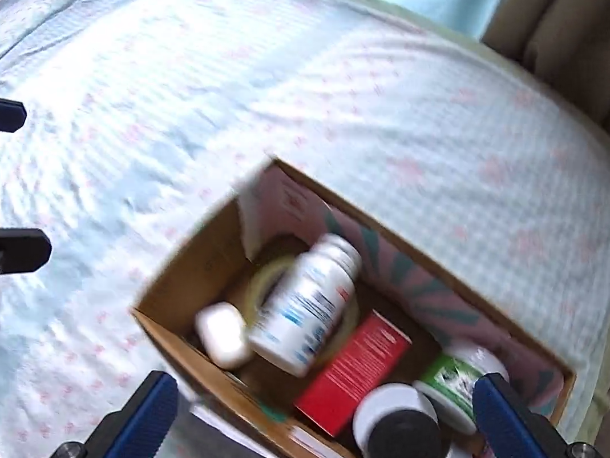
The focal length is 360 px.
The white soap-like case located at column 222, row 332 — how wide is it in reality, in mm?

43 millimeters

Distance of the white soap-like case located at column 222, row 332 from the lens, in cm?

29.6 centimeters

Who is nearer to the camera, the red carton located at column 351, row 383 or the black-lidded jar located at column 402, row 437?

The black-lidded jar

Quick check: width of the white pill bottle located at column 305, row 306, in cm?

5.3 centimeters

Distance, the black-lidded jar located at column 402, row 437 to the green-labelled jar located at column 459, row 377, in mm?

65 millimeters

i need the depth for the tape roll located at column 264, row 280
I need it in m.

0.299 meters

